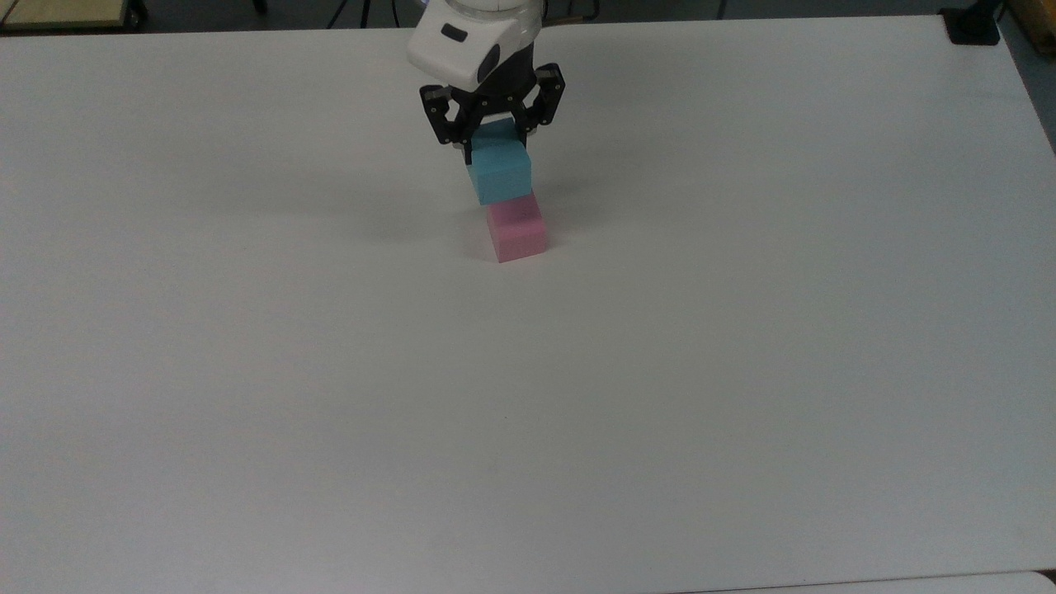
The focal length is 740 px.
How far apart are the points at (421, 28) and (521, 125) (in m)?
0.18
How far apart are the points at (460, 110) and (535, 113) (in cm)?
7.7
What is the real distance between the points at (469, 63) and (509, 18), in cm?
4.9
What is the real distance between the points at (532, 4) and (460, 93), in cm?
12.9
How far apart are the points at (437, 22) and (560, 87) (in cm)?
16.8
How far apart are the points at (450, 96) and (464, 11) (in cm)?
12.2
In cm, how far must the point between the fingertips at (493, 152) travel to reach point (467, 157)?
3.5
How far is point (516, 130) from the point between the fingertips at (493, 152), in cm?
3.5
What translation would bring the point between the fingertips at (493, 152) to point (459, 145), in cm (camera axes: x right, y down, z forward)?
-3.4, 0.0, -3.5
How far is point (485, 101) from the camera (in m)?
0.70
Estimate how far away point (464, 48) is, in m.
0.58
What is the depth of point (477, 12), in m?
0.58
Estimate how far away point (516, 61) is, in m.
0.64
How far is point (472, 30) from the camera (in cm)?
58.2
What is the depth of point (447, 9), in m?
0.59
